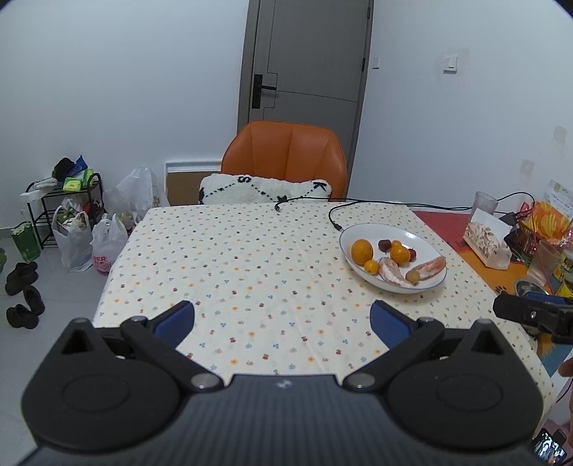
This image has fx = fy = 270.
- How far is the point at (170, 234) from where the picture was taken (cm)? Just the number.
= 48.8
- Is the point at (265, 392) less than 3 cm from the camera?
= No
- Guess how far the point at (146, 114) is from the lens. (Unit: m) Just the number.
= 1.428
